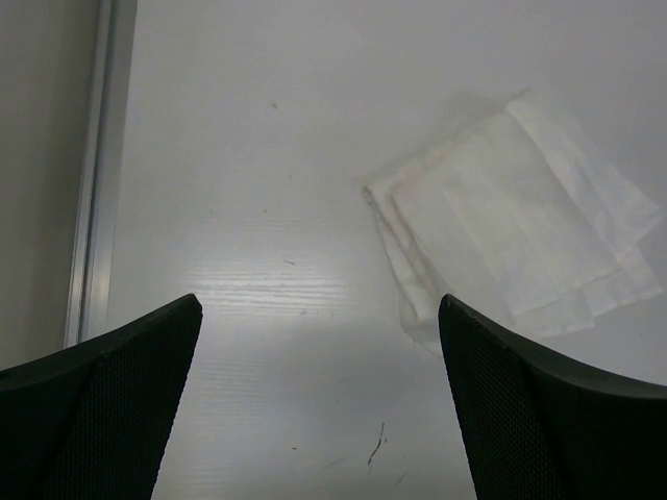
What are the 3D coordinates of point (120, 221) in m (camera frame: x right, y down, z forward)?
(-0.216, -0.033, 0.412)

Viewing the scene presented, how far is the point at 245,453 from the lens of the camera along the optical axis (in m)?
0.384

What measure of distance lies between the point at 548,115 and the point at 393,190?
199 millimetres

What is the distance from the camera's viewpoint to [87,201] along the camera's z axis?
0.429 m

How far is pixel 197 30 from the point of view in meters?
0.447

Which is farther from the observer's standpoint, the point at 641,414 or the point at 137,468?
the point at 137,468

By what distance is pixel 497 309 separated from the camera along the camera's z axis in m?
0.416

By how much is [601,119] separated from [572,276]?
0.186 meters

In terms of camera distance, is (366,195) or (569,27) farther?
(569,27)

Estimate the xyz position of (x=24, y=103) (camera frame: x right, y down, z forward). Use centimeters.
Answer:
(-28.6, -13.9, 37.5)

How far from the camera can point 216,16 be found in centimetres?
45.1

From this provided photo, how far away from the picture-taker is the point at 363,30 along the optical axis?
457 mm

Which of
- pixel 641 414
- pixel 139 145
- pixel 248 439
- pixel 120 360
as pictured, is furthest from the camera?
pixel 139 145

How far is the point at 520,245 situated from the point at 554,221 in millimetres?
47

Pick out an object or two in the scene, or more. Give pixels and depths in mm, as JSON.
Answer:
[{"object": "thin metal rail", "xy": [99, 177], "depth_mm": 429}, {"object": "clothing", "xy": [516, 234], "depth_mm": 427}]

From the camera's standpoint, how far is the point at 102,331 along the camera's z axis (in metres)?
0.395

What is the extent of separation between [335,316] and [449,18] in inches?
14.27

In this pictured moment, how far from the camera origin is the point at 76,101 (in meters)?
0.442
